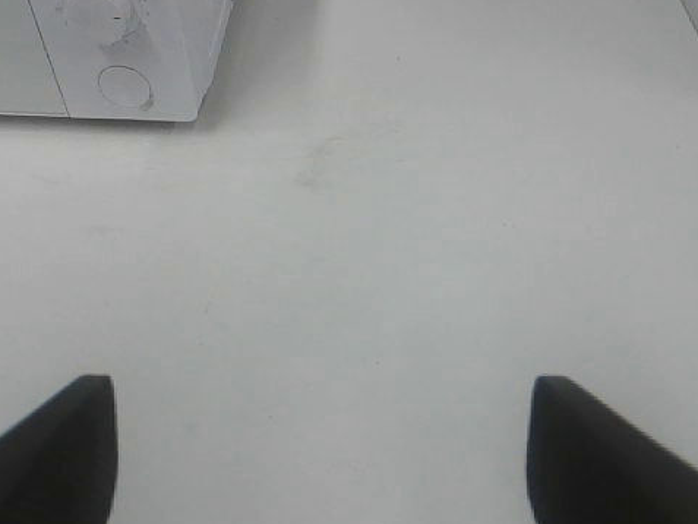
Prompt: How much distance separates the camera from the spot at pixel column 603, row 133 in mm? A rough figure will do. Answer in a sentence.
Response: The spot at pixel column 603, row 133 appears at a camera distance of 540 mm.

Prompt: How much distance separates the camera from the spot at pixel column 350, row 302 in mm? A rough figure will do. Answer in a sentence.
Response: The spot at pixel column 350, row 302 appears at a camera distance of 435 mm.

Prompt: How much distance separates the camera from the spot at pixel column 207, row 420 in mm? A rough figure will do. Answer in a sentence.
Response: The spot at pixel column 207, row 420 appears at a camera distance of 384 mm.

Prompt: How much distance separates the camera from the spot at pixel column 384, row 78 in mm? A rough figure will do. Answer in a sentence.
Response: The spot at pixel column 384, row 78 appears at a camera distance of 580 mm.

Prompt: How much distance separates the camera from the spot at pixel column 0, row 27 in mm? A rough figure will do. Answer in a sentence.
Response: The spot at pixel column 0, row 27 appears at a camera distance of 463 mm.

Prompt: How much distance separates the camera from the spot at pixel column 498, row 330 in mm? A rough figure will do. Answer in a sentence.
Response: The spot at pixel column 498, row 330 appears at a camera distance of 424 mm.

